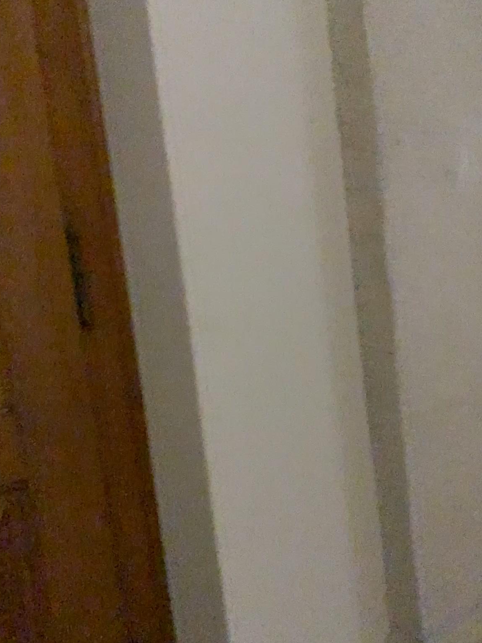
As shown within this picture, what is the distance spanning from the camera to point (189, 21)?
54.2 inches

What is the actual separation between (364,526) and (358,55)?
116 cm

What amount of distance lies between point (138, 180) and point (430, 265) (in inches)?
30.7

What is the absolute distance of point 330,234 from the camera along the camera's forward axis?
165 centimetres

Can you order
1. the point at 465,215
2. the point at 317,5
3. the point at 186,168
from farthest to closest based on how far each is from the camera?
the point at 465,215 → the point at 317,5 → the point at 186,168

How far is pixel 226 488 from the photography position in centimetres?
148

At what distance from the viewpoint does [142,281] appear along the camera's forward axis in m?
1.47

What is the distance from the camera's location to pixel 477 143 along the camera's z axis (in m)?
1.81

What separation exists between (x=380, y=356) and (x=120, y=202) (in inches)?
28.0

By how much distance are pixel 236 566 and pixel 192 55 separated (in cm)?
111

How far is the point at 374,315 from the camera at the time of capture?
1.62 metres

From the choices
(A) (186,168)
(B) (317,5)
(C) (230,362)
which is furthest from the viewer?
(B) (317,5)

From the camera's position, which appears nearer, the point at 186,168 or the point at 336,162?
the point at 186,168

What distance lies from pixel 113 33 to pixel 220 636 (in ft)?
4.36

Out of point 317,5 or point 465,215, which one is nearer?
point 317,5

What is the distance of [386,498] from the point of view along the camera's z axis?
1.67 meters

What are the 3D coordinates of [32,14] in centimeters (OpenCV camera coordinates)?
(-45, -66, 144)

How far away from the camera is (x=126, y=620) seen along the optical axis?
1628mm

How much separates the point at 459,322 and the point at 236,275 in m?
0.69

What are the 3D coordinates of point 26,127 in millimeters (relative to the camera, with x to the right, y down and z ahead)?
(-455, -411, 1427)

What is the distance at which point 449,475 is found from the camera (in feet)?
5.91

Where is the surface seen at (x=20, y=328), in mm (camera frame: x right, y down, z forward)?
(-462, 14, 1416)
